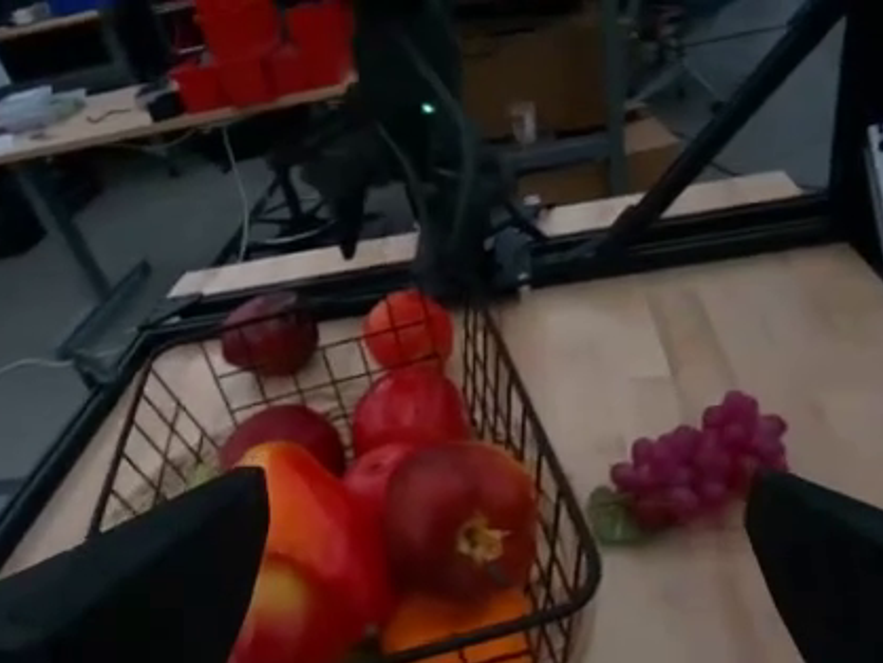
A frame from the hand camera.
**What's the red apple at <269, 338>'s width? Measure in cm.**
About 8.9 cm.

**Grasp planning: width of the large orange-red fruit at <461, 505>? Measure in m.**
About 0.069 m.

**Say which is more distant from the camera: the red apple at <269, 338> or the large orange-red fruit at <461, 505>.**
The red apple.

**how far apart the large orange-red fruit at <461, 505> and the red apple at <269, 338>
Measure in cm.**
About 38.5 cm.

